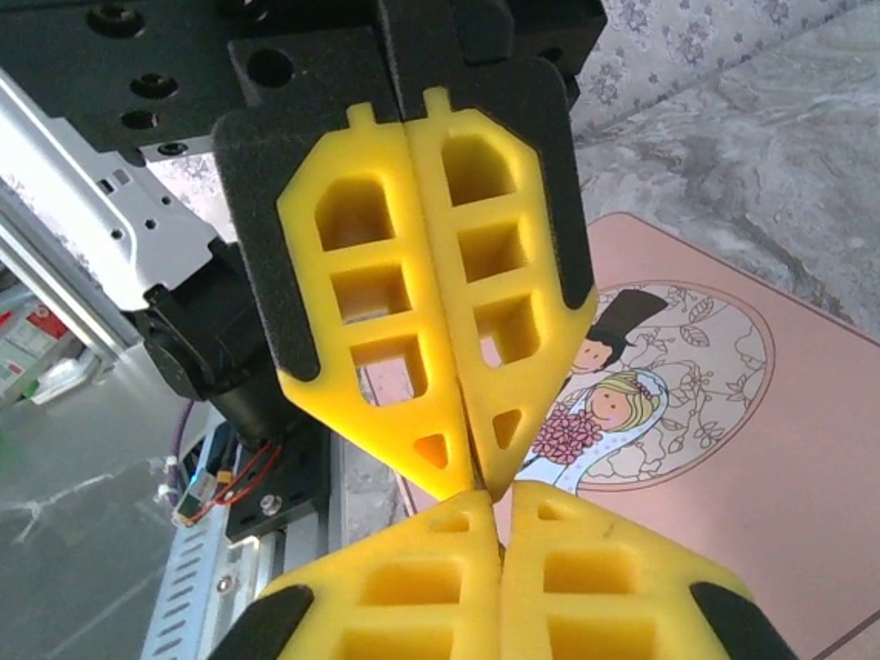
Compared with the jaws, the pink box at pixel (830,460) is off to the right.
Ignoring sideways offset, the pink box at pixel (830,460) is ahead of the fingertips along the gripper's axis by 74 millimetres.
